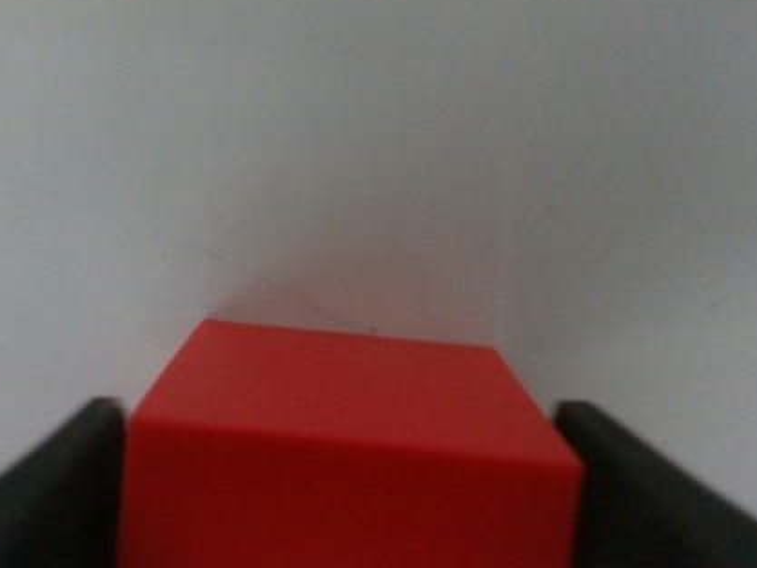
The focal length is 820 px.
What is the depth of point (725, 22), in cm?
12.9
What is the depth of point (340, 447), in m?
0.09
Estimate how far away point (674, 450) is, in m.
0.13
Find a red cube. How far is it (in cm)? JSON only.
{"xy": [345, 450], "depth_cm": 9.3}
